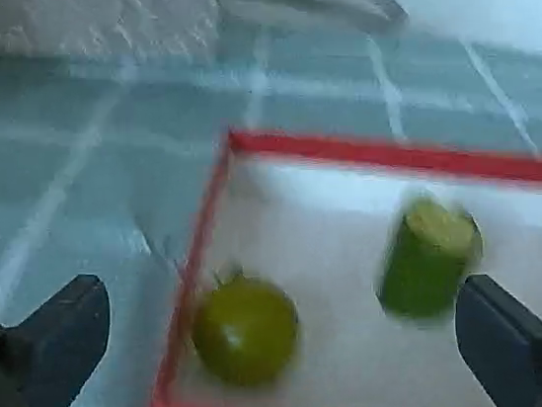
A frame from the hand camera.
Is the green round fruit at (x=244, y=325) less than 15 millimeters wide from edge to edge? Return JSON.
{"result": false}
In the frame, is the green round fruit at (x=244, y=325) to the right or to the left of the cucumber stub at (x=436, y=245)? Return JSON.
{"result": "left"}
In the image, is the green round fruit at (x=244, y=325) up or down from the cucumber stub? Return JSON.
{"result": "down"}
